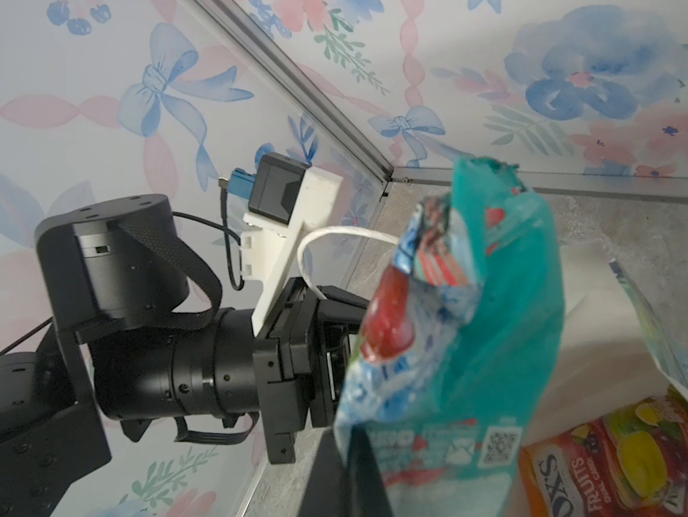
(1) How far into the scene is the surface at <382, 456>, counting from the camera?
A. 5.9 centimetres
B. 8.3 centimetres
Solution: B
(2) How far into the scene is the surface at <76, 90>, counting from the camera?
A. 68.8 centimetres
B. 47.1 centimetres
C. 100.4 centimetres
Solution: B
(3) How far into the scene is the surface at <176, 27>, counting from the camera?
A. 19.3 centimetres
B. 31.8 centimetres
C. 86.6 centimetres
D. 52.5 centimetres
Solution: D
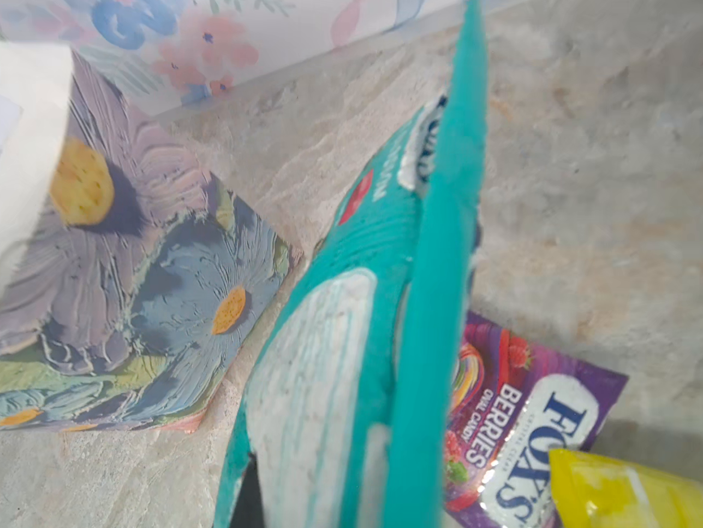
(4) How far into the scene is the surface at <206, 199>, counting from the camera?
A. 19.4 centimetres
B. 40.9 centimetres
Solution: A
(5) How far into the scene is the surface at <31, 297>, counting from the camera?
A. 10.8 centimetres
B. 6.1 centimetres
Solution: A
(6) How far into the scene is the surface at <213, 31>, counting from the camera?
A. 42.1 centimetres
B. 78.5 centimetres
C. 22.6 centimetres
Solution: A
